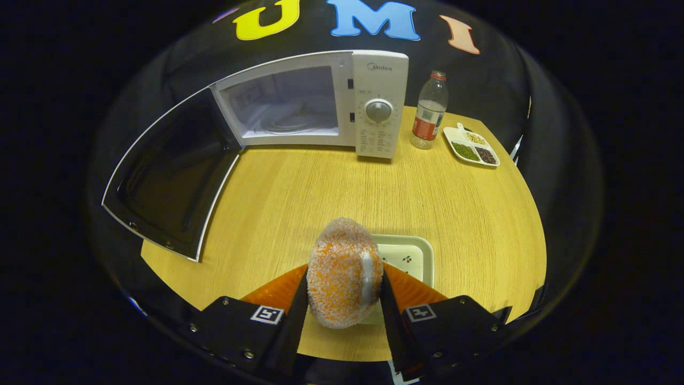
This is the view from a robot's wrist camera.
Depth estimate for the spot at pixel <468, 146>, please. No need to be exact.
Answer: 34 cm
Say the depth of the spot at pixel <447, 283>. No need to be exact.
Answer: 19 cm
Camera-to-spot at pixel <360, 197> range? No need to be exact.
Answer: 29 cm
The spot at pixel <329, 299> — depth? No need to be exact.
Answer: 9 cm
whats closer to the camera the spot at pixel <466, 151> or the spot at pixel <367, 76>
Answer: the spot at pixel <367, 76>
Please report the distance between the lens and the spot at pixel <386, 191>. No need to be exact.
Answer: 29 cm
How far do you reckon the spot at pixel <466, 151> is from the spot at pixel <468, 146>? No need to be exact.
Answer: 3 cm
